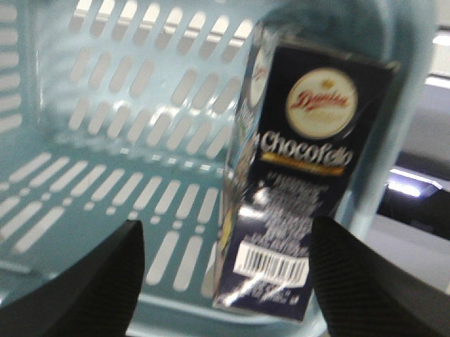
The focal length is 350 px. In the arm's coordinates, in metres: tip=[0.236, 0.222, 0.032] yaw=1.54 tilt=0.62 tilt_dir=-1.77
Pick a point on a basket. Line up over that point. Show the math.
Basket: at (119, 90)
Spot straight below the gripper: (257, 220)
Gap right in the image ≈ -0.172 m
Gap up in the image ≈ 0.035 m
Image right, in the arm's axes = (cos(yaw), sin(yaw)) = (cos(1.54), sin(1.54)) = (0.031, 1.000)
Image up, in the arm's axes = (-sin(yaw), cos(yaw)) = (-1.000, 0.031)
Move = gap right × image right + gap up × image up = -0.172 × (0.031, 1.000) + 0.035 × (-1.000, 0.031) = (-0.040, -0.171) m
New position = tip + move = (0.236, 0.222) + (-0.040, -0.171) = (0.196, 0.051) m
Length of the move = √((-0.040)² + (-0.171)²) = 0.176 m
Lined up before the move (within 0.02 m)? 0.176 ≥ 0.02, so no
